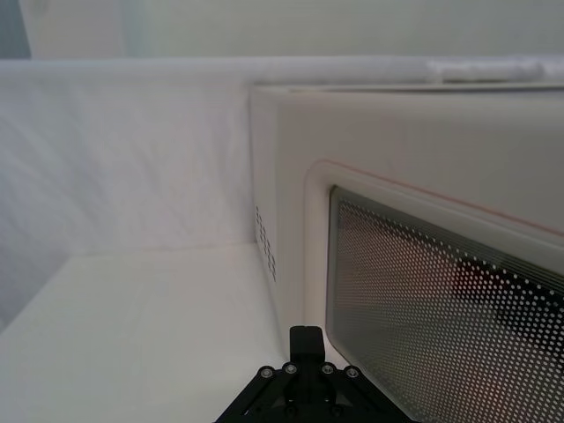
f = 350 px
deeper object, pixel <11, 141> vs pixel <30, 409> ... pixel <11, 141>
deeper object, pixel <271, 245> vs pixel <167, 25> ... pixel <167, 25>
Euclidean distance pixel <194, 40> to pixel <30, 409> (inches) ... 20.5
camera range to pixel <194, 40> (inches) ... 22.0
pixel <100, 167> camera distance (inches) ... 20.3
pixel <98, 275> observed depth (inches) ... 19.7
